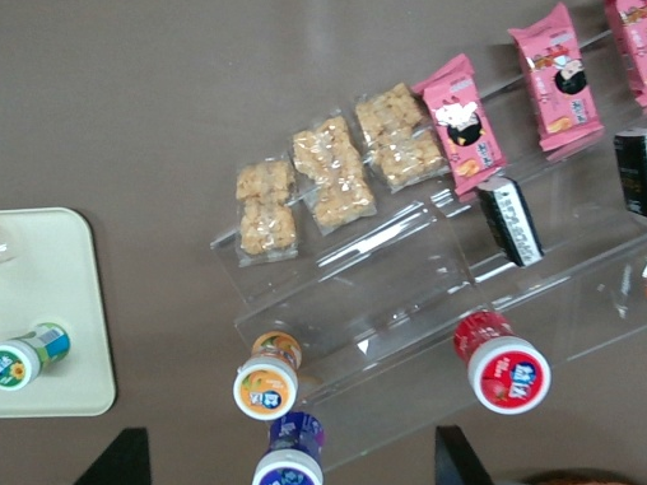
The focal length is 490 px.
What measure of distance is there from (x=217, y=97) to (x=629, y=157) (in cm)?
41.2

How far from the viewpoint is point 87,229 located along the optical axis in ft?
1.899

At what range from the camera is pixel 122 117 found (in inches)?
21.98

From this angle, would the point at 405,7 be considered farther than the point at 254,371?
Yes

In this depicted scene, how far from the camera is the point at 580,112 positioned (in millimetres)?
468

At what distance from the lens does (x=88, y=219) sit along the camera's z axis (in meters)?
0.580

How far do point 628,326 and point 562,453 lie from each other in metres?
0.179

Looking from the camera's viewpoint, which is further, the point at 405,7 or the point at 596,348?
the point at 596,348

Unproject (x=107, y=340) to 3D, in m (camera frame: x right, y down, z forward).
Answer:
(-0.266, 0.121, 0.601)

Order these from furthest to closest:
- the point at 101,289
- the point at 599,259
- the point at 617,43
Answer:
1. the point at 101,289
2. the point at 599,259
3. the point at 617,43

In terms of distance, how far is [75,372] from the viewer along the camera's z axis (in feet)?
2.006

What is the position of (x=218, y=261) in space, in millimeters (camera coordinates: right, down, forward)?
(-124, 23, 579)

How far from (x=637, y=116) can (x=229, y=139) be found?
1.445ft

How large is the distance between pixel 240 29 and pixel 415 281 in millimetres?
339

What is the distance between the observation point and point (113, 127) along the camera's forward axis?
22.07 inches

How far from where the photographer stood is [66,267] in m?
0.589

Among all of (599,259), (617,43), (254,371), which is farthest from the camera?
(599,259)

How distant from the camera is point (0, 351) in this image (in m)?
0.521

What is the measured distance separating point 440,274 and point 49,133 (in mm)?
476

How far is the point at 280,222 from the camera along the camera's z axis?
0.510m

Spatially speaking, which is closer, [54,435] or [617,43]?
[617,43]

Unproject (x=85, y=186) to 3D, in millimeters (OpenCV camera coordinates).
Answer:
(-276, -65, 574)

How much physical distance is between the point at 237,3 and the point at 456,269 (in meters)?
0.377
